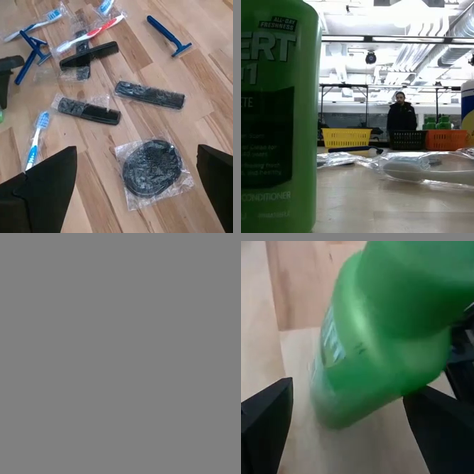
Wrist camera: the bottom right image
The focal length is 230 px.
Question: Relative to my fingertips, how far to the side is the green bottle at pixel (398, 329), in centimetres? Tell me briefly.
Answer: 0.6 centimeters right, more or less.

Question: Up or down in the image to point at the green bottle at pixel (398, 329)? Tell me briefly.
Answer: Up, in its own frame.

